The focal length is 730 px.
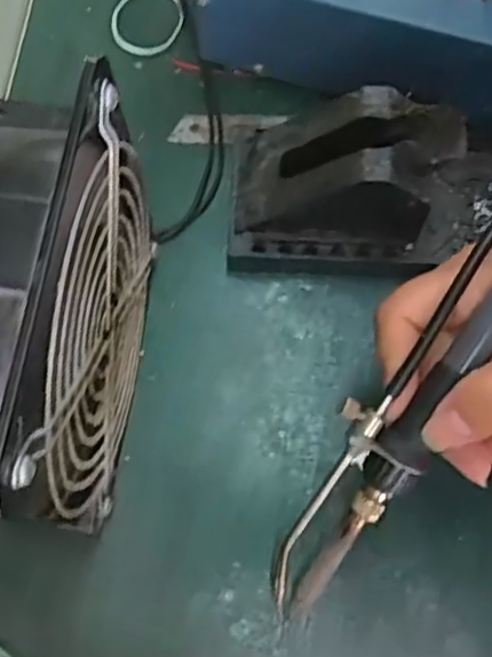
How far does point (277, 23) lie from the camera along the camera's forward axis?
0.359 metres

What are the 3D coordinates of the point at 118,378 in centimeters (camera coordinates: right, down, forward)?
(-5.3, 2.0, 30.1)

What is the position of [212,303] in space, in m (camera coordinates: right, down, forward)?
(-0.017, -0.013, 0.366)

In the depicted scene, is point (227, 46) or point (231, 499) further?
point (227, 46)

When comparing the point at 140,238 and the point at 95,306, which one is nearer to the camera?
the point at 95,306

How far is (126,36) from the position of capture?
41.3cm

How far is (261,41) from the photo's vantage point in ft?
1.232

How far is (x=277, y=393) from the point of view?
0.351 m

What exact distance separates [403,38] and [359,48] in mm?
24

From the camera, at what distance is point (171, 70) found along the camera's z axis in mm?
408

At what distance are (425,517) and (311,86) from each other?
231mm

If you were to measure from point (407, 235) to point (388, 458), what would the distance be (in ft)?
0.403

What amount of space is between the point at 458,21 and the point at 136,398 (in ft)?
0.749

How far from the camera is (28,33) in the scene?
1.352 ft

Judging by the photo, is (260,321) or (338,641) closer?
(338,641)

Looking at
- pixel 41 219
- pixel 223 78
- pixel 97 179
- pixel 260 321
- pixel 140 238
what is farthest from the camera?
pixel 223 78

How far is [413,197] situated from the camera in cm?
31.9

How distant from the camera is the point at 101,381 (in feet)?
0.924

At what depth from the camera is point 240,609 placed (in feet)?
1.057

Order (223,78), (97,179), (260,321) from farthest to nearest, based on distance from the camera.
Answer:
1. (223,78)
2. (260,321)
3. (97,179)

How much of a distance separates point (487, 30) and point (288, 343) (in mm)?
170

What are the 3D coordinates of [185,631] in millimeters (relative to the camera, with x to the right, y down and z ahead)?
(-26, 130, 318)

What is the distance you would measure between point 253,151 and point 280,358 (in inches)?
4.12
